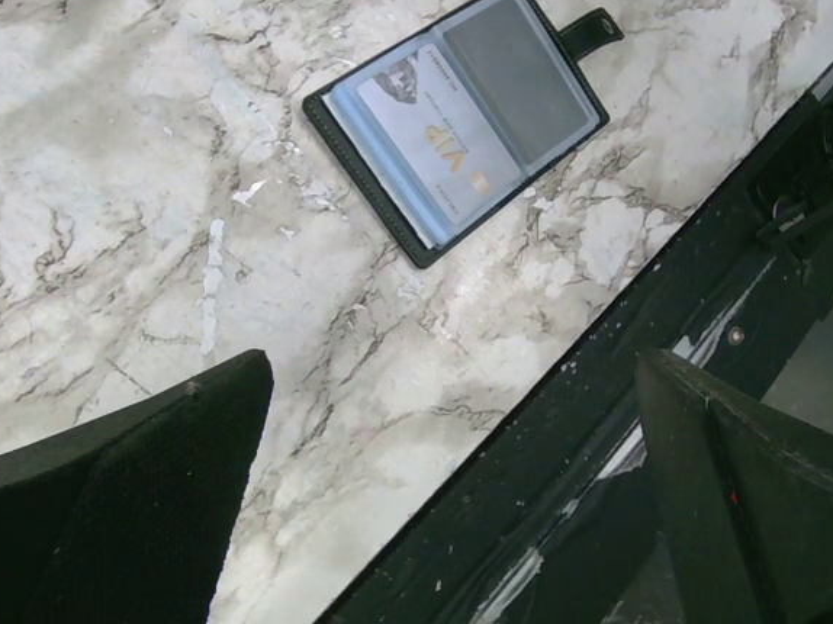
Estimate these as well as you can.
The card holder is approximately 10.0 centimetres in width.
The scene depth at the pale VIP-printed card is 32.6 centimetres.
Judging from the image, the pale VIP-printed card is about 8.5 centimetres long.
